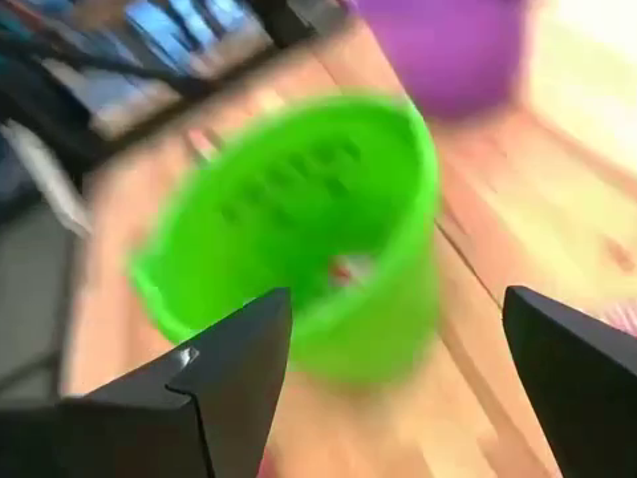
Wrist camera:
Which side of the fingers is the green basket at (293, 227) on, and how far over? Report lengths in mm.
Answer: Left 66 millimetres.
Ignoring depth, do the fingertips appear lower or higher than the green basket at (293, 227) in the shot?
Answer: Lower.
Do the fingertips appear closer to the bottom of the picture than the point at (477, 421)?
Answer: No.
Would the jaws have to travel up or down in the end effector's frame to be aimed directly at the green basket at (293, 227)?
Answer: Down.
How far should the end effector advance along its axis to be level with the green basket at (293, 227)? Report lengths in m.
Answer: 0.203 metres.
